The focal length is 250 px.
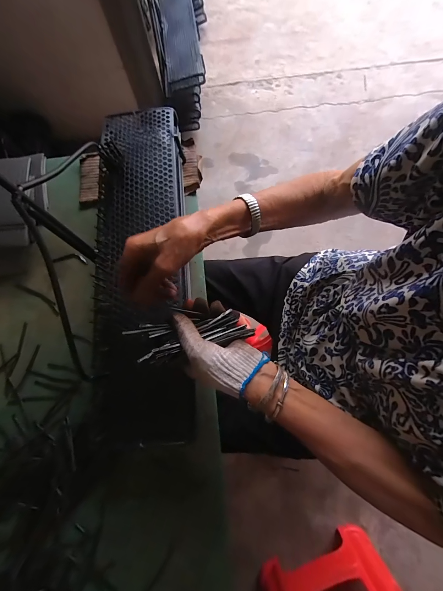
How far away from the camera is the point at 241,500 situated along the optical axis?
0.87m

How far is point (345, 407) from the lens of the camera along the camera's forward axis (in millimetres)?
373

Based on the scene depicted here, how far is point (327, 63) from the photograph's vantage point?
1.50m

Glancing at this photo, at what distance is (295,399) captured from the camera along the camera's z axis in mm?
279

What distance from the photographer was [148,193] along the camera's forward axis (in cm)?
45.2

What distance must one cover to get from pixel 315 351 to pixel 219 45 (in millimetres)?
2135

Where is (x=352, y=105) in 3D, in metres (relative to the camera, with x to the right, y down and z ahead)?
(0.711, -1.034, 1.377)

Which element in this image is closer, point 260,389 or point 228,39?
point 260,389

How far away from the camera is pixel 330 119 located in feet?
4.44

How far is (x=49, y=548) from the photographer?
37.5cm

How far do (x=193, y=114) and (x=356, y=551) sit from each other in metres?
1.83

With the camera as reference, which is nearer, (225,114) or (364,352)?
(364,352)

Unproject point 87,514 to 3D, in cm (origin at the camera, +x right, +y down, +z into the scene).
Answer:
(-21.1, 34.3, 39.8)

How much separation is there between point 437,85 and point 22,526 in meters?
2.31

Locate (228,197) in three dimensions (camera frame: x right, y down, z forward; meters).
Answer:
(0.037, -0.496, 1.280)

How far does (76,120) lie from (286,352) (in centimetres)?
150.1

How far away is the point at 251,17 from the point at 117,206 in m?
2.22

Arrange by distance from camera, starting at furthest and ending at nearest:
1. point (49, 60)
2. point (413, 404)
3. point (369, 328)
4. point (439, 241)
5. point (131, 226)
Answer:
point (49, 60)
point (131, 226)
point (369, 328)
point (413, 404)
point (439, 241)

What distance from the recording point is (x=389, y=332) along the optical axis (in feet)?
0.87

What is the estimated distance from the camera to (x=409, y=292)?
0.22m

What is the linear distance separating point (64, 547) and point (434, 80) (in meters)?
2.30

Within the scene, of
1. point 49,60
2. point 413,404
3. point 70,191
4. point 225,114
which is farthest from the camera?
point 225,114

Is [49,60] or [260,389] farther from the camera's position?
[49,60]
